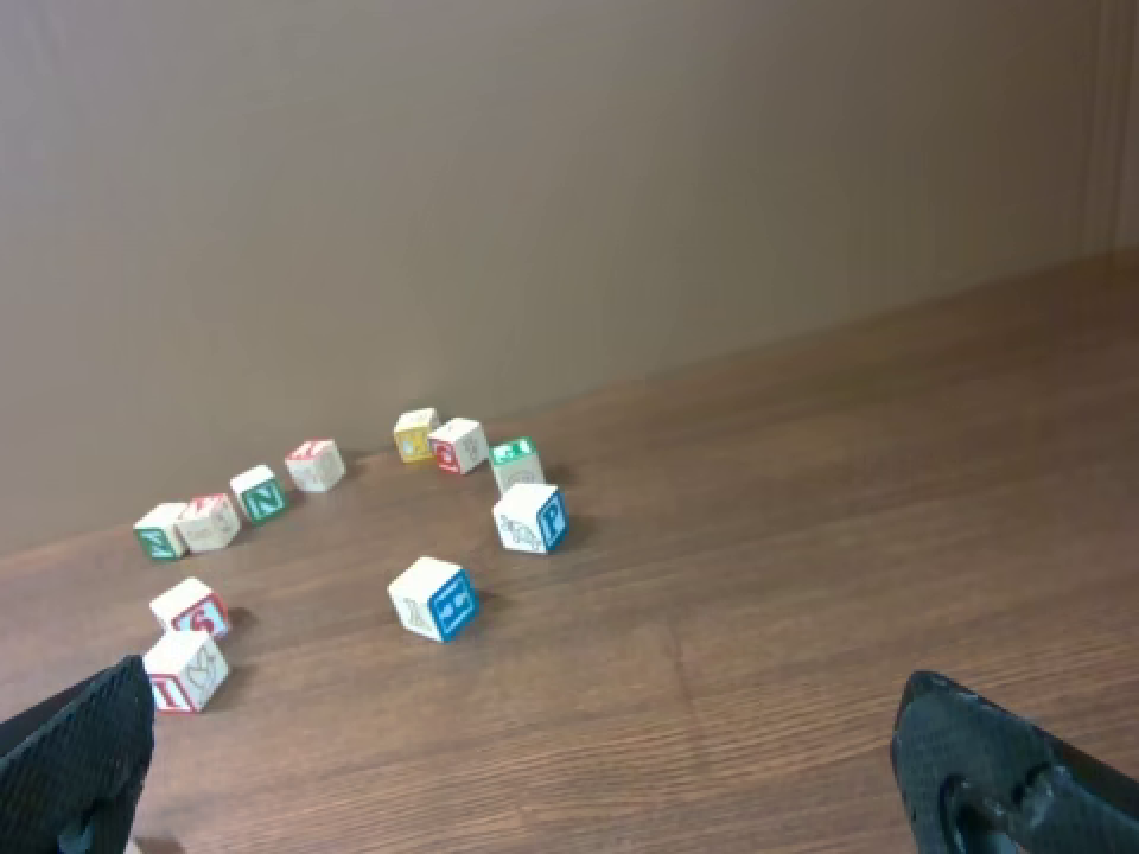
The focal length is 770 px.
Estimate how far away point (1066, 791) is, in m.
0.07
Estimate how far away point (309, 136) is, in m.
0.55
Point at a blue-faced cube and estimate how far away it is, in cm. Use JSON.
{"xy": [433, 596], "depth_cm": 39.1}
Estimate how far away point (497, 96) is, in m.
0.54
